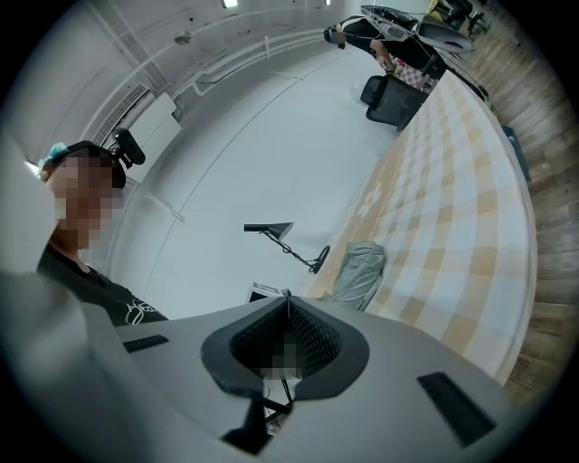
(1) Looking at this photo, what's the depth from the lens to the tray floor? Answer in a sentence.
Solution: I can't spot any tray floor.
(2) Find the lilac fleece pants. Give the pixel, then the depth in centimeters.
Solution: I'd need a view that shows the lilac fleece pants, and this one doesn't.
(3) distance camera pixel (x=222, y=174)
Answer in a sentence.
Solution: From the lens, pixel (x=222, y=174) is about 121.5cm away.
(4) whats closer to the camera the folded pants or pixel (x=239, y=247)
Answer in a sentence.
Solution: Checking the folded pants against pixel (x=239, y=247), the one with less depth is the folded pants.
